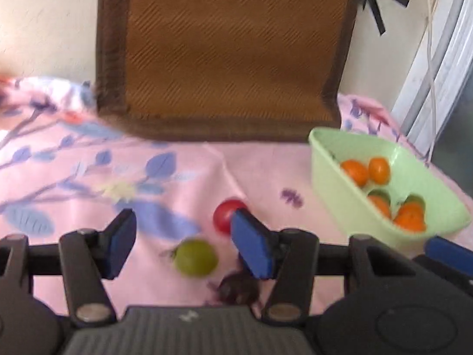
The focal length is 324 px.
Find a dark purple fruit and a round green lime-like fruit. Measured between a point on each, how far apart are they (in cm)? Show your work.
Dark purple fruit: at (234, 289), depth ≈ 18.0 cm
Round green lime-like fruit: at (195, 258), depth ≈ 19.3 cm
Offset in the image plane ≈ 2.9 cm
Depth offset = 19.3 - 18.0 = 1.3 cm
Total distance = sqrt(offset in the image plane^2 + depth offset^2) = sqrt(2.9^2 + 1.3^2) = 3.2 cm
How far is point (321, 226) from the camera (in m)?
0.272
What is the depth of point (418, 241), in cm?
20.5
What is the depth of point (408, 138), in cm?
60.2
